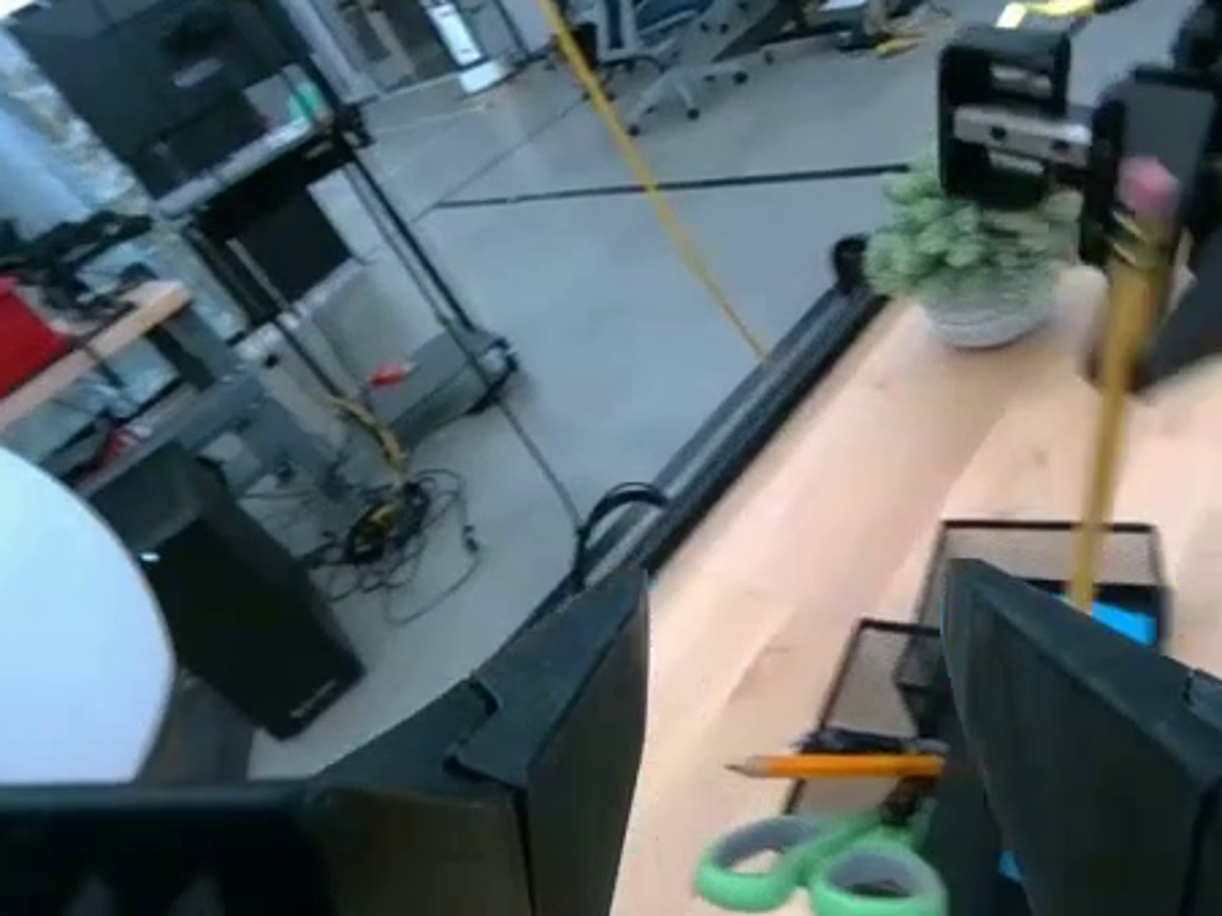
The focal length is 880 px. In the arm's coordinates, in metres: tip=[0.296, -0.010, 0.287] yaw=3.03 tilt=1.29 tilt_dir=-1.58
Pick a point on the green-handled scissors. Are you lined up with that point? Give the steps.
Green-handled scissors: at (849, 860)
Spot straight below the gripper: below the picture
Gap right in the picture ≈ -0.032 m
Gap up in the picture ≈ 0.059 m
Picture right, in the arm's axes = (cos(yaw), sin(yaw)) = (cos(3.03), sin(3.03)) = (-0.994, 0.111)
Picture up, in the arm's axes = (-sin(yaw), cos(yaw)) = (-0.111, -0.994)
Move = gap right × picture right + gap up × picture up = -0.032 × (-0.994, 0.111) + 0.059 × (-0.111, -0.994) = (0.025, -0.062) m
New position = tip + move = (0.296, -0.010) + (0.025, -0.062) = (0.321, -0.072) m
Length of the move = √(0.025² + (-0.062)²) = 0.067 m
Lined up (within 0.02 m)? 0.067 ≥ 0.02, so no
